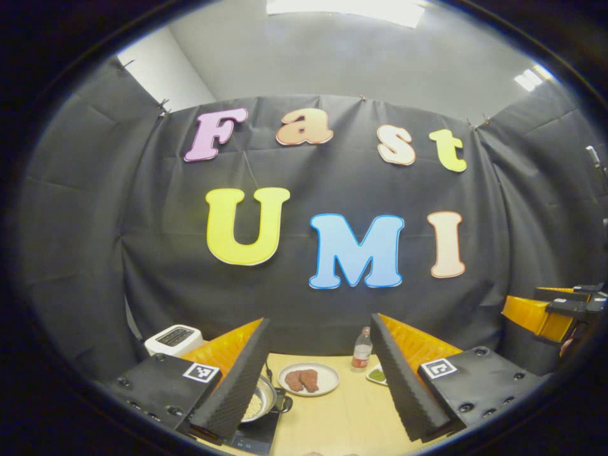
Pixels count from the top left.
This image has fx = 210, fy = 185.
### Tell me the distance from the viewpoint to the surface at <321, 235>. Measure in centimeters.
74 centimeters.

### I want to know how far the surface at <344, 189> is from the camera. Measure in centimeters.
77 centimeters.

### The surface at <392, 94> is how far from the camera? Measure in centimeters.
164 centimeters.

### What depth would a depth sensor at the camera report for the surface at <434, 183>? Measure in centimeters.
77 centimeters.

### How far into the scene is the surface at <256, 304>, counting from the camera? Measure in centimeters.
70 centimeters.

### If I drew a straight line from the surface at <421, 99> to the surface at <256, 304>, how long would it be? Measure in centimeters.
265 centimeters.

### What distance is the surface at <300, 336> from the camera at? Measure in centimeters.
68 centimeters.

